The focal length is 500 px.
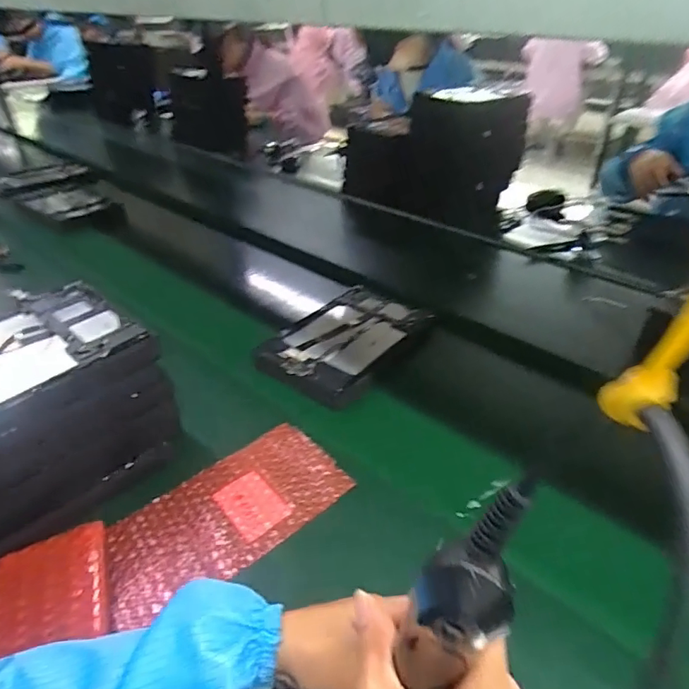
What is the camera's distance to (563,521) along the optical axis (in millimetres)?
482

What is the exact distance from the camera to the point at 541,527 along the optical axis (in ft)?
1.55

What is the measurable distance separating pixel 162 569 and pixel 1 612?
120 mm

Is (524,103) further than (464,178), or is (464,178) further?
(464,178)

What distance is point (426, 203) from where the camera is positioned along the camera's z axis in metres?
1.31

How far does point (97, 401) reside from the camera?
1.465ft

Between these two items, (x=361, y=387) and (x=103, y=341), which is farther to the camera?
(x=361, y=387)

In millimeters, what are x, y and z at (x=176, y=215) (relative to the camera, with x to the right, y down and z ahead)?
(-384, -294, 1135)

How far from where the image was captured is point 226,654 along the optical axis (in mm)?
302

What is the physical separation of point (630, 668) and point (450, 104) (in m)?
0.98

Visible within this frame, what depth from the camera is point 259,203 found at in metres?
1.33

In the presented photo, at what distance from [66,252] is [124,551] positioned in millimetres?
793

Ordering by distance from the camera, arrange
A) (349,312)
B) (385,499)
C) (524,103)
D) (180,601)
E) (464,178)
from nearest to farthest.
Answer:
(180,601) < (385,499) < (349,312) < (524,103) < (464,178)

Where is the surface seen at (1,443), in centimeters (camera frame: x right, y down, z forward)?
(-27.6, 8.0, 40.0)

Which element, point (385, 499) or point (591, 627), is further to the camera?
point (385, 499)

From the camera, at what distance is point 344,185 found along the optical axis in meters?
1.28

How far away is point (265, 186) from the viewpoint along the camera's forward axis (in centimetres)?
133.5

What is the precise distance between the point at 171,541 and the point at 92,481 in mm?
97

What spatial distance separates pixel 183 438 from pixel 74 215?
0.81 metres

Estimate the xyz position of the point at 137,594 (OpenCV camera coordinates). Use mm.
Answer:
(-176, 213, 423)

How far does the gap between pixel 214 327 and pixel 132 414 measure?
0.29m

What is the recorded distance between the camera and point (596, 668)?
0.39 metres

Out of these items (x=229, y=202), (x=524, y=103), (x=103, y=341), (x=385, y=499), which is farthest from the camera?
(x=229, y=202)
